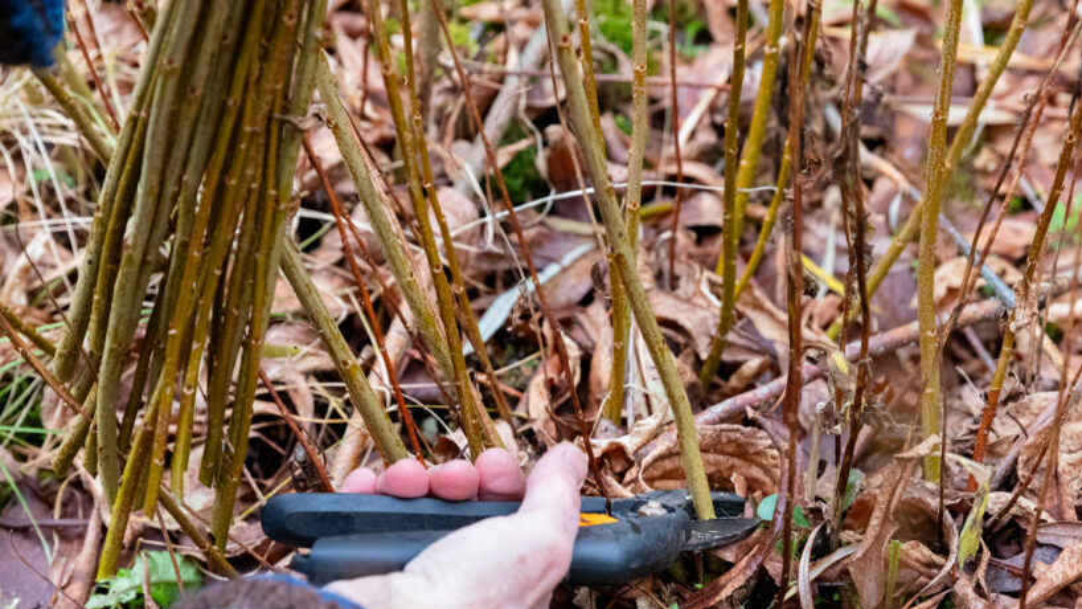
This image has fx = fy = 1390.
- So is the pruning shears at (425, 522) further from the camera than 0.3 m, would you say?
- Yep.
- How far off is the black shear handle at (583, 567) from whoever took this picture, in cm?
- 55.5 cm.
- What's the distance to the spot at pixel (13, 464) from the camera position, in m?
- 0.746 m.
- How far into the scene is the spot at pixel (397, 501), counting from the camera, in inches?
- 22.7 in.
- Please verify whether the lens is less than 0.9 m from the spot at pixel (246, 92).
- Yep.
